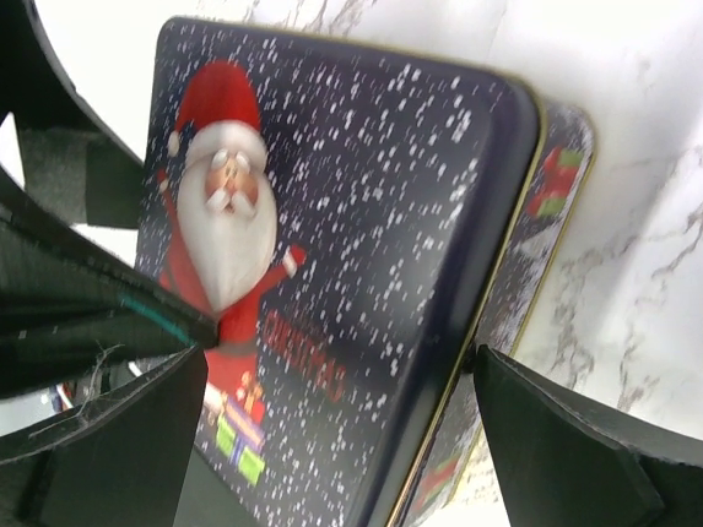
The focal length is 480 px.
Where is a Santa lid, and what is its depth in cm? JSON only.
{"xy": [218, 103], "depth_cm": 17.2}
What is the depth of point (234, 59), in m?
0.164
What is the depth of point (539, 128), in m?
0.109
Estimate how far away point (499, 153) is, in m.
0.107
